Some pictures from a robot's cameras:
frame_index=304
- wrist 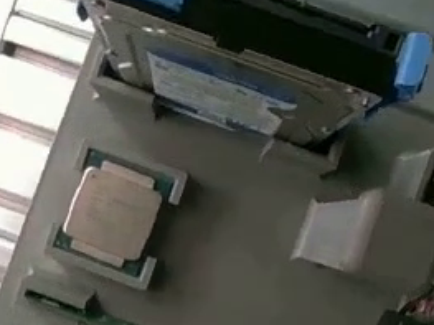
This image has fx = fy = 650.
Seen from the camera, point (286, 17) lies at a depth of 20.7 centimeters.
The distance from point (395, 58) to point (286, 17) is 3.6 centimeters.
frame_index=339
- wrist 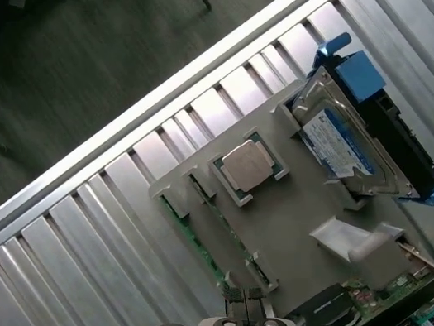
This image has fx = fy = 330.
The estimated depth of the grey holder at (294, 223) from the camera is 34.0 centimeters.
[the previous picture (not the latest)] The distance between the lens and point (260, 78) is 22.6 centimeters.
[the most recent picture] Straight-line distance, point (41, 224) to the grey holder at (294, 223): 28.0 centimeters.
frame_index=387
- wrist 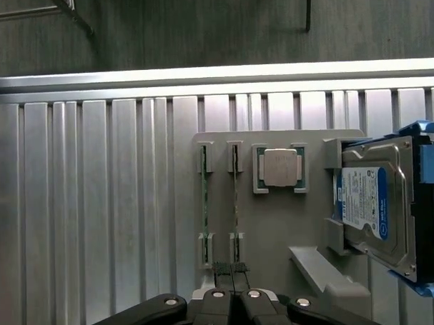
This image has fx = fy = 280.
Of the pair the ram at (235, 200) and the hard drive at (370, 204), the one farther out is the ram.
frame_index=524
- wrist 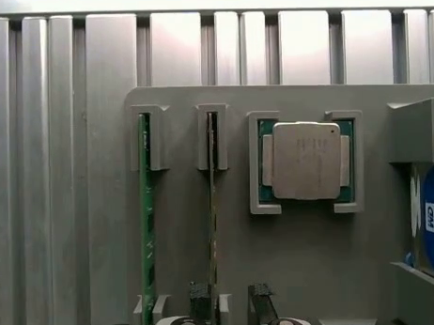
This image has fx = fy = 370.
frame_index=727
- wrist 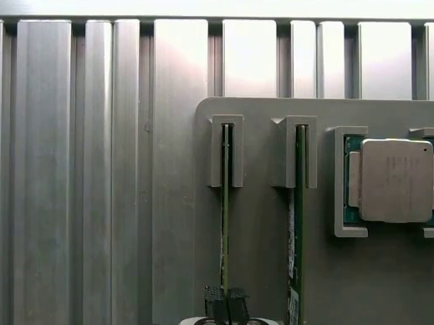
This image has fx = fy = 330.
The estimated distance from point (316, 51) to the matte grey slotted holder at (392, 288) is 14.2 centimeters.
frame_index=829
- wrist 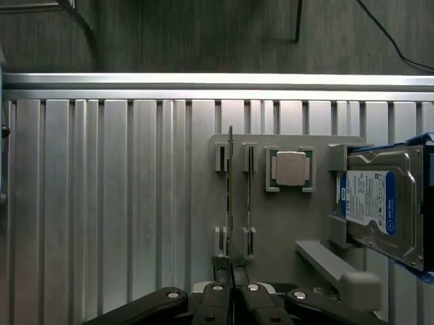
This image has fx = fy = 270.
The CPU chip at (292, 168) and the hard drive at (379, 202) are 10.9 centimeters apart.
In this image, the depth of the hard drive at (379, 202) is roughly 25.9 centimeters.
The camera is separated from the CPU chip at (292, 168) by 34.2 centimeters.
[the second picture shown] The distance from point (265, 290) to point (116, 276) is 16.4 centimeters.
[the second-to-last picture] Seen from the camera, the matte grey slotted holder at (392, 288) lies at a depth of 18.2 centimeters.
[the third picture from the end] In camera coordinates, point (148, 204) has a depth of 20.5 centimeters.
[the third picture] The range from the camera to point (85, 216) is 35.9 centimeters.
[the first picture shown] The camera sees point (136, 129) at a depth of 35.1 centimeters.
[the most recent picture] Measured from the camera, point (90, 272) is 35.9 centimeters away.
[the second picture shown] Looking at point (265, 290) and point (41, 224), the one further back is point (41, 224).
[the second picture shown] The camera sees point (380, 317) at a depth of 32.5 centimeters.
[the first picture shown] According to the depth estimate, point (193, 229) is 34.7 centimeters from the camera.
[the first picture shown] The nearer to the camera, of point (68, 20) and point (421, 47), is point (421, 47).
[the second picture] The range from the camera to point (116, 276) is 35.7 centimeters.
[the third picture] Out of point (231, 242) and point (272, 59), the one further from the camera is point (272, 59).
